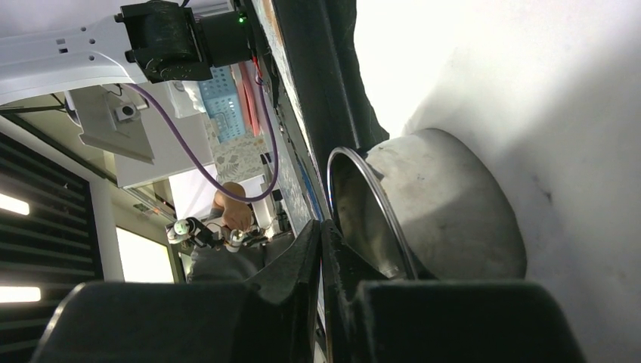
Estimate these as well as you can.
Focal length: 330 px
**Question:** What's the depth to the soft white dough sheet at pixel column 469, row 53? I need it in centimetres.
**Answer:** 7.4 cm

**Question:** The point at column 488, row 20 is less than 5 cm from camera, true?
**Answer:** Nope

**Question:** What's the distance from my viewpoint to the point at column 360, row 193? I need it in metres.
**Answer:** 0.128 m

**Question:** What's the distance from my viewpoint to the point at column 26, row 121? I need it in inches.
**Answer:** 124.2 in

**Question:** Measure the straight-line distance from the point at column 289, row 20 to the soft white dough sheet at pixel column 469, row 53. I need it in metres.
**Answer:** 0.132 m

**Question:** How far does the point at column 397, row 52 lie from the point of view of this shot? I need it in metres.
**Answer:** 0.112 m

